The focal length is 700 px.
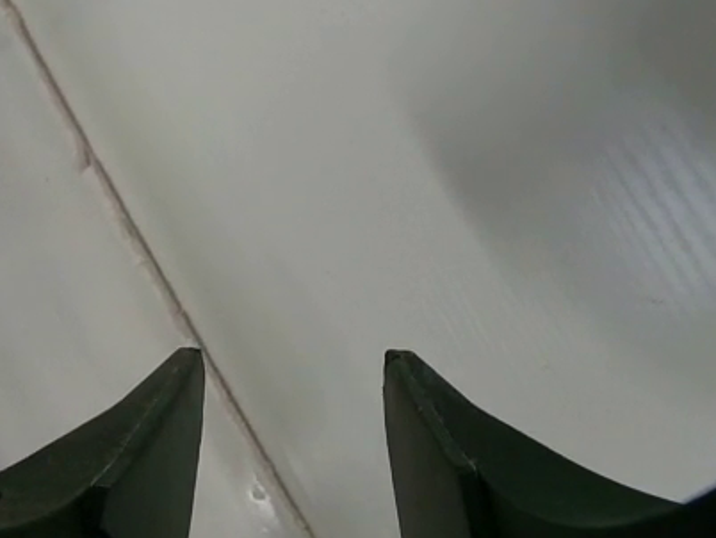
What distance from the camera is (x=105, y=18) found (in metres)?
0.324

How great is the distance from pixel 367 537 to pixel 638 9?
0.265 metres

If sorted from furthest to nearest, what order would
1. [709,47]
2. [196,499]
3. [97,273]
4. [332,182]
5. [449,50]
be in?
[196,499] → [97,273] → [332,182] → [449,50] → [709,47]

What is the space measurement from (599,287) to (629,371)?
0.027 m

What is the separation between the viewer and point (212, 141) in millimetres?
304

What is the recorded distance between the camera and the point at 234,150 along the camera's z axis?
297mm

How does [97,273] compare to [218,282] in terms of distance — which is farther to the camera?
[97,273]

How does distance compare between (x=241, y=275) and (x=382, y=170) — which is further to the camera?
(x=241, y=275)

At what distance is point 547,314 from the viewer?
226mm

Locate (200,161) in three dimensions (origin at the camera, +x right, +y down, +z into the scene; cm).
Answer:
(-7.3, -4.9, 31.6)

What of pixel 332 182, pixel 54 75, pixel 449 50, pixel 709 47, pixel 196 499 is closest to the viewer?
pixel 709 47

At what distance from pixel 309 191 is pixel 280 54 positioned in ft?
0.175

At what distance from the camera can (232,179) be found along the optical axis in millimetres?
306

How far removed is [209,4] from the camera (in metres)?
0.273

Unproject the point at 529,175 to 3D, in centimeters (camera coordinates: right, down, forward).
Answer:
(5.0, -2.8, 21.1)

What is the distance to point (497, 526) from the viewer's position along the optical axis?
6.7cm

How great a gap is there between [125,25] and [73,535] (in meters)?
0.299

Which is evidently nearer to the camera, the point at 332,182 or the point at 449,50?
the point at 449,50

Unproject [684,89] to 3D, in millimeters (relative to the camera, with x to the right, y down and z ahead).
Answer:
(79, -44, 175)

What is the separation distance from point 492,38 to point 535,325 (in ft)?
0.297

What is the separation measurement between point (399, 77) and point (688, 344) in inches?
4.60

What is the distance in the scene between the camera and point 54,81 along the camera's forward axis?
37.9 cm

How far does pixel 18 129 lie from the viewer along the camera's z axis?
42.0cm
